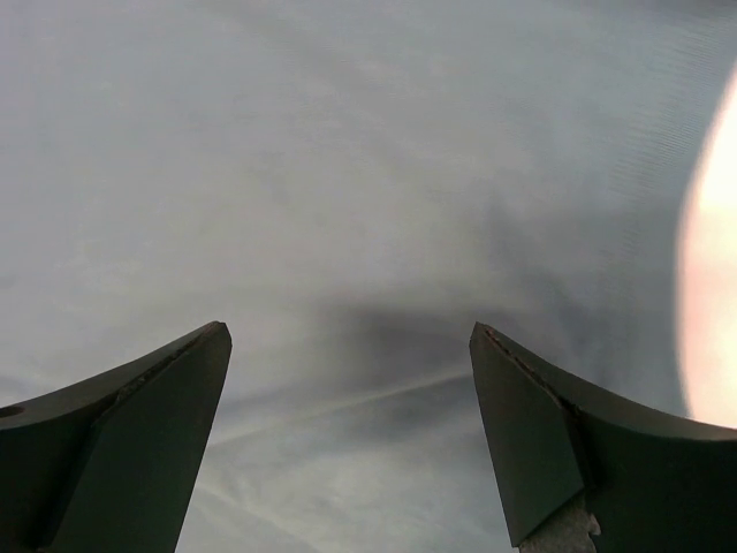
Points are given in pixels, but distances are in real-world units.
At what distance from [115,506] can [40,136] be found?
0.247 meters

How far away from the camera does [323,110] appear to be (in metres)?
0.204

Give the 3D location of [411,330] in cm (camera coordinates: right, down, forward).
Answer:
(2.1, 2.3, 21.9)

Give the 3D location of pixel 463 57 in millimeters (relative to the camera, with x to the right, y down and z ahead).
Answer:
(39, -93, 184)

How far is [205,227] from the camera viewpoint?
0.236 meters

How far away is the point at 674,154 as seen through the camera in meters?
0.172

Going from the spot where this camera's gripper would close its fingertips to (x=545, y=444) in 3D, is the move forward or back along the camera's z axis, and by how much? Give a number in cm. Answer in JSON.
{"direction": "back", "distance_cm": 6.1}

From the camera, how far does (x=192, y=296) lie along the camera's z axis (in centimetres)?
24.8

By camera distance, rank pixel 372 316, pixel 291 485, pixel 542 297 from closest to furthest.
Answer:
pixel 542 297 < pixel 372 316 < pixel 291 485

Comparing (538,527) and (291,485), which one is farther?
(291,485)

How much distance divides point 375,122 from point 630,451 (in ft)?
0.561

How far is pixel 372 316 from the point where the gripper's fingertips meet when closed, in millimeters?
74

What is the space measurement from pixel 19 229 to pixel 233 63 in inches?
6.86

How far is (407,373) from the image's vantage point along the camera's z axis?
0.738ft

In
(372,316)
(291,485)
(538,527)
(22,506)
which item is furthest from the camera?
(291,485)

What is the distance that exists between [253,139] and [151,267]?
0.096m

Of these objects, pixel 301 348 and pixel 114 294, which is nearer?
pixel 301 348

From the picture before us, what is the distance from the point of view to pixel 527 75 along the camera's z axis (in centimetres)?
17.9

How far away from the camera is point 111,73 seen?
22.8 cm

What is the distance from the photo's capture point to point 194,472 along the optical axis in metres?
0.121

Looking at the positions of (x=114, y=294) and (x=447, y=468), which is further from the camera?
(x=114, y=294)

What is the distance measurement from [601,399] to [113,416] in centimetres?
9.1

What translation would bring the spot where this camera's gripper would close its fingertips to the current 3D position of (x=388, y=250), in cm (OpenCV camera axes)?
(1.6, -3.2, 6.3)

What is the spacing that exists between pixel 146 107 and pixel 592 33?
207mm

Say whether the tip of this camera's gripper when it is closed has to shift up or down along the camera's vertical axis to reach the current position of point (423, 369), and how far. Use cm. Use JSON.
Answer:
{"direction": "down", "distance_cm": 2.6}

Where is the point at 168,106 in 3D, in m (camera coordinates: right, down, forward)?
(-0.100, -0.089, 0.224)

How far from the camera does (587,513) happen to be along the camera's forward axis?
7.2 cm
